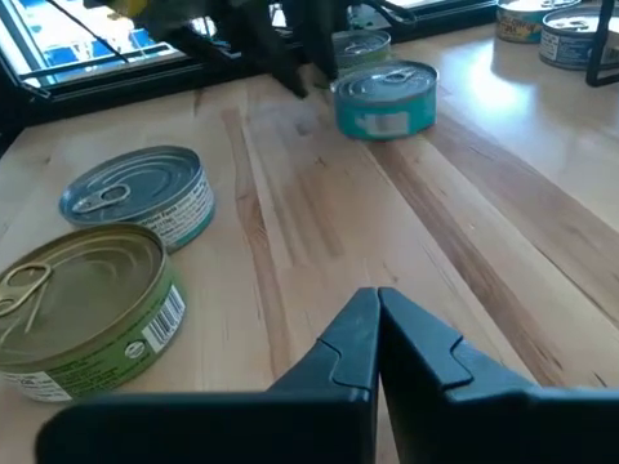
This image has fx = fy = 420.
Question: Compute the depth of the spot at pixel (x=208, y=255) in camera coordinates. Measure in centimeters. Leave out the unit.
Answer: 24.9

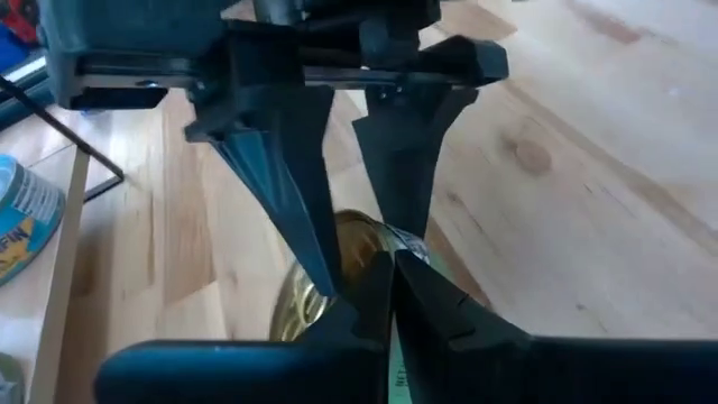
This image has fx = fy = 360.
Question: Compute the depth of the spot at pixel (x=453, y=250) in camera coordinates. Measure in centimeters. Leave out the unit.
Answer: 18.8

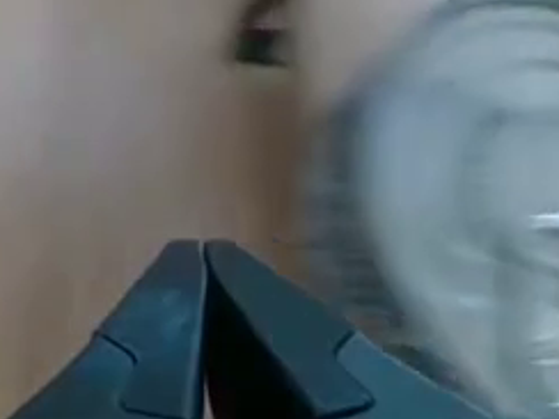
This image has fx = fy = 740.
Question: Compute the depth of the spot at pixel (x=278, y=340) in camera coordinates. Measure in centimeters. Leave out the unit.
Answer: 7.6

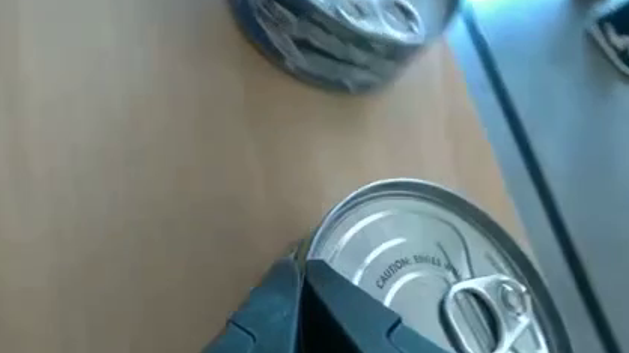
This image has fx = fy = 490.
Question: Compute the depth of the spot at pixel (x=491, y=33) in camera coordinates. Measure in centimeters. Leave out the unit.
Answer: 204.9

